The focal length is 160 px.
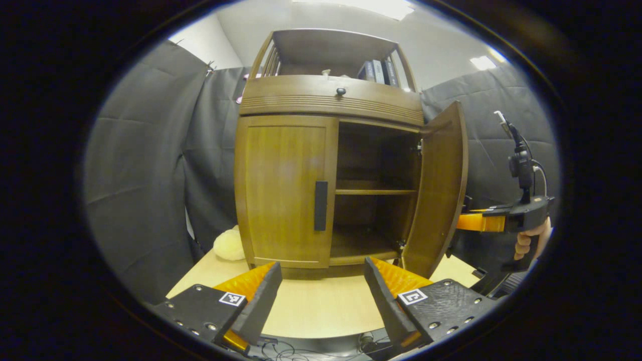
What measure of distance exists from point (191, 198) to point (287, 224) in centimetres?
91.9

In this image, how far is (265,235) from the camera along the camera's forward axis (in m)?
0.449

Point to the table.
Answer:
(321, 306)

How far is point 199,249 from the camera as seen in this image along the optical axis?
872 mm

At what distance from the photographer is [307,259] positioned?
0.475 m

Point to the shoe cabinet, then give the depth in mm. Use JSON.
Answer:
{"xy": [326, 100], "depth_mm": 414}

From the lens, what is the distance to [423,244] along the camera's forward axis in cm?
38.3

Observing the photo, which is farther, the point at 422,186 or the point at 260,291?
the point at 422,186

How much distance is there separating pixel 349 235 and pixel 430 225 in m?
0.447

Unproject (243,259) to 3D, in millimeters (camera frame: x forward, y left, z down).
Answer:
(614, 367, 419)

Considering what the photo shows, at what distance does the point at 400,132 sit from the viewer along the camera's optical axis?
1.598 feet

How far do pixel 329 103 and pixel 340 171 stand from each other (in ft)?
1.446

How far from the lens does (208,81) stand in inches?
33.87

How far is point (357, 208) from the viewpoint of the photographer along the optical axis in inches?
34.12

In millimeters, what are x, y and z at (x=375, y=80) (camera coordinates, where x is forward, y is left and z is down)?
(560, -251, -527)

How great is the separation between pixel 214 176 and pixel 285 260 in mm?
823

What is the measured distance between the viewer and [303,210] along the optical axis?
0.449 metres

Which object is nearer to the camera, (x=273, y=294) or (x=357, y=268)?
(x=273, y=294)

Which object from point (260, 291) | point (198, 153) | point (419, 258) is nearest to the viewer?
point (260, 291)
